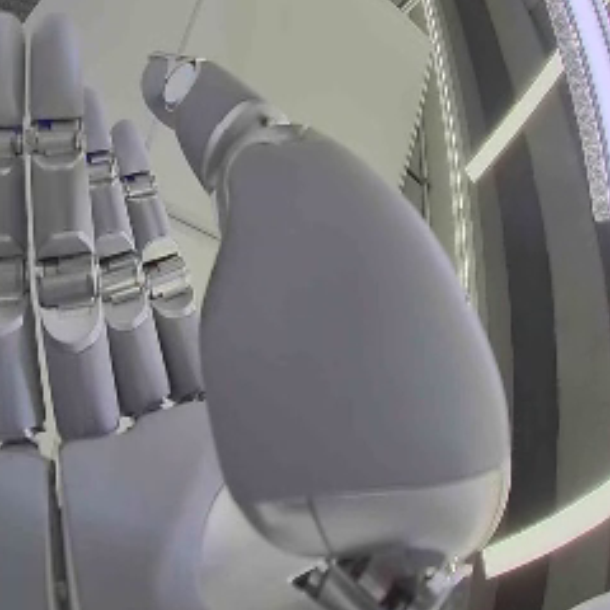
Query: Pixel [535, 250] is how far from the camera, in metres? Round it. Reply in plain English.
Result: Pixel [535, 250] appears at a camera distance of 2.04 metres.
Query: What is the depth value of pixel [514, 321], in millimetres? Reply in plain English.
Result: Pixel [514, 321] is at a depth of 2173 millimetres.
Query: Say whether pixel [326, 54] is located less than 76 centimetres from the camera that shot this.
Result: No.
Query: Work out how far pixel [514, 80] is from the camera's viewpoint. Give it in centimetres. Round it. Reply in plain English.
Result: Along the camera's viewing axis, pixel [514, 80] is 194 centimetres out.
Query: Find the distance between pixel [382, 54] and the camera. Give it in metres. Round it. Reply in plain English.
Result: Seen from the camera, pixel [382, 54] lies at a depth of 1.08 metres.
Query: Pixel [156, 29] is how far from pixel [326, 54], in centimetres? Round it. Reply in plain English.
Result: A string stretched from pixel [326, 54] to pixel [156, 29] would measure 55 centimetres.
